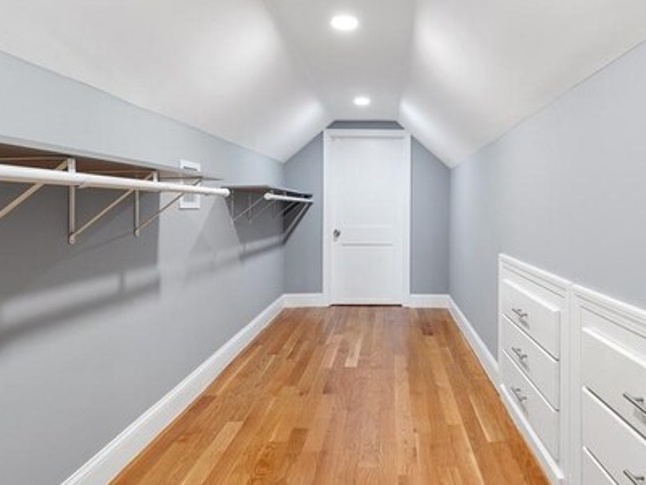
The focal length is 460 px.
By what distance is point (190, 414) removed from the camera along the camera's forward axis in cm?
275

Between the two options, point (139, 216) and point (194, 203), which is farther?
point (194, 203)

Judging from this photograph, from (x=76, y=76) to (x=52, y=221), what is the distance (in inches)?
21.0

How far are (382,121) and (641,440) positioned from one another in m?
4.59

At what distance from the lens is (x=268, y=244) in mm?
4747

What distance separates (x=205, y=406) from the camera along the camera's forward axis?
9.36 ft

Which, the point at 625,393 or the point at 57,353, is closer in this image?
the point at 625,393

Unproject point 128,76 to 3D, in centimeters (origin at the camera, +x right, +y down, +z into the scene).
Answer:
(-79, -70, 203)

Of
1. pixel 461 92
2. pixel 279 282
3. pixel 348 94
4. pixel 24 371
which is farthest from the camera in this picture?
pixel 279 282

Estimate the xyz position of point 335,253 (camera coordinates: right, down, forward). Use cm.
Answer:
(18, 12, 551)

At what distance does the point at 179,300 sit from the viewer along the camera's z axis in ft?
9.11

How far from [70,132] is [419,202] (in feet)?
13.3

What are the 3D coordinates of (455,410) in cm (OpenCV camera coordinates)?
(77, 96, 263)

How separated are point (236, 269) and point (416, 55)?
82.7 inches

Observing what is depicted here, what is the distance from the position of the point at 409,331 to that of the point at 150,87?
3.10 meters

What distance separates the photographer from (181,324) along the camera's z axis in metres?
2.80

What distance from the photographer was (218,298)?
3.40 m

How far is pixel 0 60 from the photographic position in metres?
1.51

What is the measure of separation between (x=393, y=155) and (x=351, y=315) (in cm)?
191

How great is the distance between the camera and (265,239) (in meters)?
4.61

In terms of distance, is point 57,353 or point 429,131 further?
point 429,131

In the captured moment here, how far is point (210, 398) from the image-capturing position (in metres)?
2.97

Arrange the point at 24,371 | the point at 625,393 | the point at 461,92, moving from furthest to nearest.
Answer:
1. the point at 461,92
2. the point at 24,371
3. the point at 625,393
